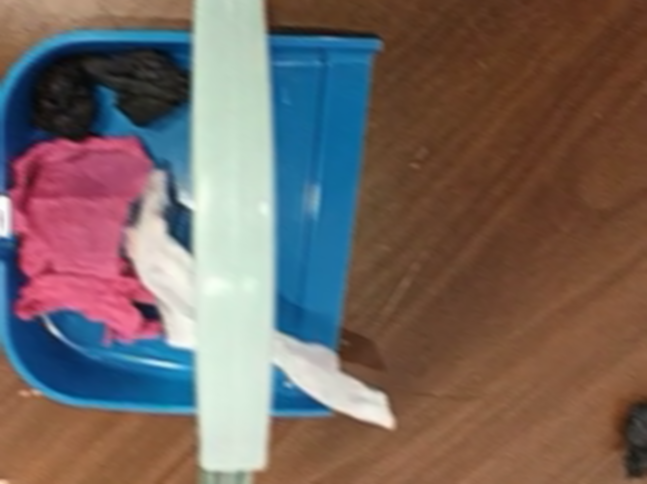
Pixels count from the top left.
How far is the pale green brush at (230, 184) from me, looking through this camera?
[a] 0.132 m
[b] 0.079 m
[b] 0.079 m
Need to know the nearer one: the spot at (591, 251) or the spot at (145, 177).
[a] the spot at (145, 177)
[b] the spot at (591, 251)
[a] the spot at (145, 177)
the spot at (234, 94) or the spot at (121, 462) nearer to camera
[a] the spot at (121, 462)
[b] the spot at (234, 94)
[b] the spot at (234, 94)
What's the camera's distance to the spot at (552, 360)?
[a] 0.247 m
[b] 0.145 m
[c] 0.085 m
[a] 0.247 m
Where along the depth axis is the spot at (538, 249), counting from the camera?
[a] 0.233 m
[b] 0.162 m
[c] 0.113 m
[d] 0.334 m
[a] 0.233 m
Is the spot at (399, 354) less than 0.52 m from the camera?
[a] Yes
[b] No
[a] Yes
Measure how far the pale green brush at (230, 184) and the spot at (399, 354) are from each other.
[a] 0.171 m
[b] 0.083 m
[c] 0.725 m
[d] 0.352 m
[a] 0.171 m
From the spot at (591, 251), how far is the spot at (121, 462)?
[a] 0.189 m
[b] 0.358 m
[a] 0.189 m
